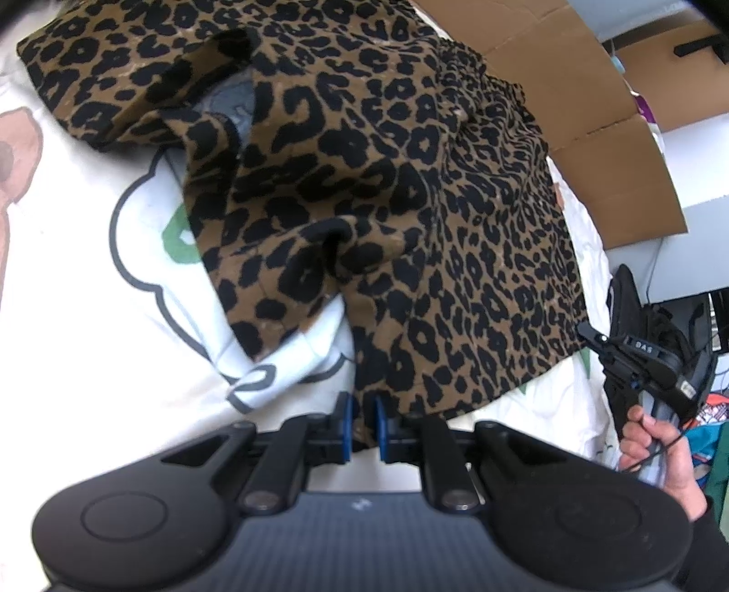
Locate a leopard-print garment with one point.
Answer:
[387, 205]

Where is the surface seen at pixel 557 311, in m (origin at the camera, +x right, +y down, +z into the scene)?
(0.203, -0.002, 0.306)

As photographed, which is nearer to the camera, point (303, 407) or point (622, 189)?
point (303, 407)

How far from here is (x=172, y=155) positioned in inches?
5.17

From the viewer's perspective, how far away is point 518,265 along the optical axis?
0.908ft

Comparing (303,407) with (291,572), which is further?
(303,407)

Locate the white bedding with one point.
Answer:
(68, 318)

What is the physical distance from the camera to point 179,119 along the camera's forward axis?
91mm

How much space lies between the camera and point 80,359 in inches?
3.78

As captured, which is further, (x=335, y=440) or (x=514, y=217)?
(x=514, y=217)

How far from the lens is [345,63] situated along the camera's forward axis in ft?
0.615

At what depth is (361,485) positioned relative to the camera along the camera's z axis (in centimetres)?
16.0

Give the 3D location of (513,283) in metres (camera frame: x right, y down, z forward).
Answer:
(0.130, -0.027, 0.267)

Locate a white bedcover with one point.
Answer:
[68,342]

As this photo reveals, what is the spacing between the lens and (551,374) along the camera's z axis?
321mm

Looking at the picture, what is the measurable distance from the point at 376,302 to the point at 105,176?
14.9 cm

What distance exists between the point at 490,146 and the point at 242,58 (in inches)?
10.45

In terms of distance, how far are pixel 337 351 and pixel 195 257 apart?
81 millimetres

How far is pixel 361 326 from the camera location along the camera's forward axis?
0.158 m

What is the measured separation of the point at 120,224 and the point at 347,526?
14.6cm
